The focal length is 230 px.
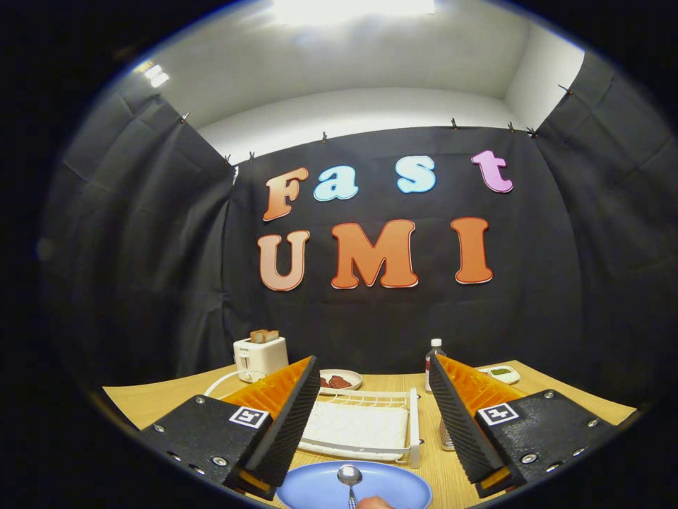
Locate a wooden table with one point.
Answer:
(161, 403)

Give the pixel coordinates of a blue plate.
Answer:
(316, 488)

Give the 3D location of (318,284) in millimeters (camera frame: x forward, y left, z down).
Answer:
(911, 82, 135)

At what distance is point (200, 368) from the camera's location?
0.81 metres

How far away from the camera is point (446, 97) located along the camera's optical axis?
1317mm

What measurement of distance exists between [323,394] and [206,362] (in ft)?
2.27

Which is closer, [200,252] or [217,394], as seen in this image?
[217,394]

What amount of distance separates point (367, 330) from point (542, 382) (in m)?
0.64

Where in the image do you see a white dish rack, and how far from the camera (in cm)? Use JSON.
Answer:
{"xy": [366, 428], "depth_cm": 33.8}

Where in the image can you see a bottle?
[434,350]

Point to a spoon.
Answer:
(349, 477)

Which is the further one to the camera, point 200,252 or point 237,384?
point 200,252

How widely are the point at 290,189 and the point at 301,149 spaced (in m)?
0.33

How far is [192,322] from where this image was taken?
2.892 ft

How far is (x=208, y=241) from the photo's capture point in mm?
1055

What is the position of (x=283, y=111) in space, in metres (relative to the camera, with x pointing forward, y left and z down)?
(1.623, 0.545, -1.435)

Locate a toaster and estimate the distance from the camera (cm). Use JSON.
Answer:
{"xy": [258, 357], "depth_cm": 58.1}

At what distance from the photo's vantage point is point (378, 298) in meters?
0.82

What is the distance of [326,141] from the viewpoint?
1181 mm

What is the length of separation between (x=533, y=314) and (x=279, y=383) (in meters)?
0.94

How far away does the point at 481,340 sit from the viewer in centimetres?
66.8

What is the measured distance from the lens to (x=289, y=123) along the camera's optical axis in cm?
151.4

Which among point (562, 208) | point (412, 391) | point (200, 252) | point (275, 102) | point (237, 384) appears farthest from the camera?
point (275, 102)
